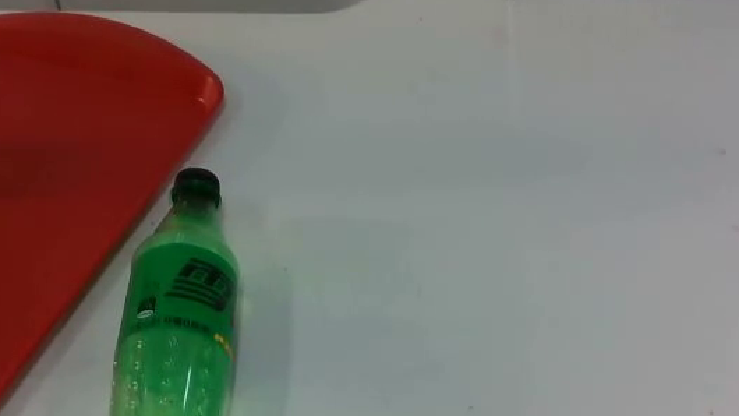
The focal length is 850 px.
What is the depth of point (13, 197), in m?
0.58
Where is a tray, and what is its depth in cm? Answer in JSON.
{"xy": [78, 112], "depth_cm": 64.2}
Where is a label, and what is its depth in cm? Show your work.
Location: (183, 286)
Endpoints: (129, 287), (235, 305)
Span in pixels = √((235 - 129)² + (305 - 287)²) = 108 px
Physical span ≈ 5.8 cm
Depth = focal length · physical span / span in pixels = 850 · 5.8 / 108 = 45.6 cm
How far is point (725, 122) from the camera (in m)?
0.61
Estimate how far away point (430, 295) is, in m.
0.52
